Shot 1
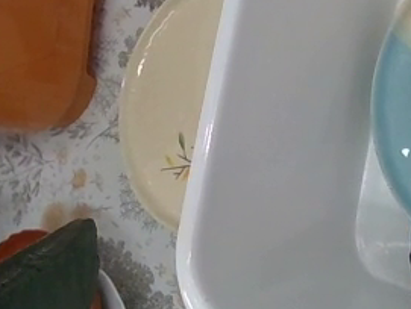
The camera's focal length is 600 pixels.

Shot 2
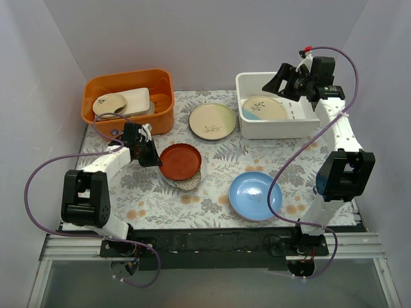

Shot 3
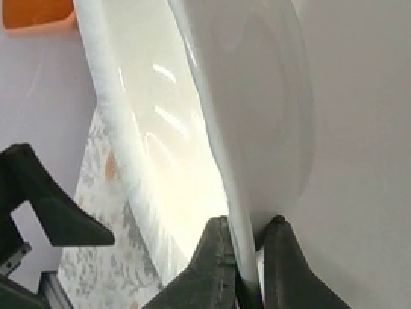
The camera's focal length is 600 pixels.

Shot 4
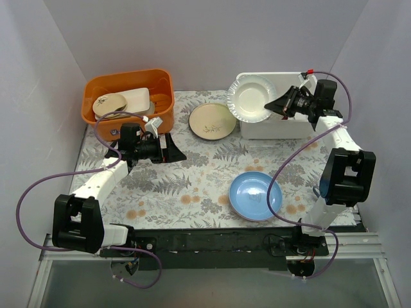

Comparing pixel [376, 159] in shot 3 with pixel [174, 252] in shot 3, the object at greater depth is pixel [376, 159] in shot 3.
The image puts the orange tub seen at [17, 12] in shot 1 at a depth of 20.2 inches.
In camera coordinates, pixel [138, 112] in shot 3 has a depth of 9.1 inches.
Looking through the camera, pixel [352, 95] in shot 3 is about 9.7 inches away.
